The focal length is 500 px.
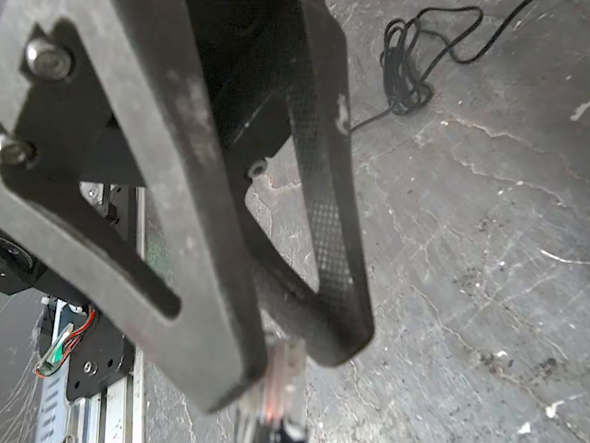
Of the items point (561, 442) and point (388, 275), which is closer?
point (561, 442)

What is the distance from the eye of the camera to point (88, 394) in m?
0.382

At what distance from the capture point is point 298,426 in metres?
0.082

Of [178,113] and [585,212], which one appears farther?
[585,212]

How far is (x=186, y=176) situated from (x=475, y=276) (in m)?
0.205

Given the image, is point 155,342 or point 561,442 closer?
point 155,342

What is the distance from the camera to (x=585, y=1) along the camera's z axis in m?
0.285

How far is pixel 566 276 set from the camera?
0.742 ft

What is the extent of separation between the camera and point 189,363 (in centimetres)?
8.0

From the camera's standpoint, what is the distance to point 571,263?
0.227 metres

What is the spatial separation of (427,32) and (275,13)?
0.248m

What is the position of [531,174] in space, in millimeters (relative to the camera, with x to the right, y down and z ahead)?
(117, -22, 257)

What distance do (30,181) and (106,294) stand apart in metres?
0.031

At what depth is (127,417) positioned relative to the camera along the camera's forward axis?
0.353m

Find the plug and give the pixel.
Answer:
[271,399]

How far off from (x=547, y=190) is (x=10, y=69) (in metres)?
0.236

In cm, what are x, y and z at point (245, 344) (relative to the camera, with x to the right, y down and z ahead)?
(-0.8, 1.7, 7.5)

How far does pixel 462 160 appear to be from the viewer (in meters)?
0.285
